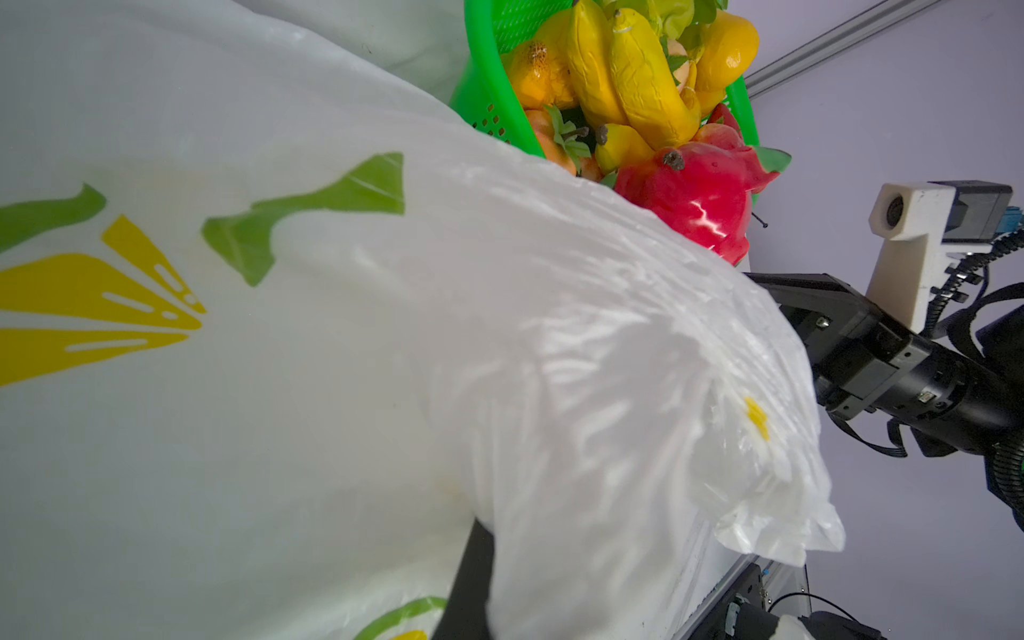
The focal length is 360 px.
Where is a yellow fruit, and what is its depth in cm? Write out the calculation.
Pixel: (588, 41)
Edge pixels: (570, 68), (609, 60)
Apparent span = √((609 - 570)² + (68 - 60)²) = 40 px
Actual span ≈ 2.7 cm
Distance from the camera = focal length · actual span / apparent span = 360 · 2.7 / 40 = 24.3 cm
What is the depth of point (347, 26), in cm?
24.1
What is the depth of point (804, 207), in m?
0.640
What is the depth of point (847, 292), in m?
0.235
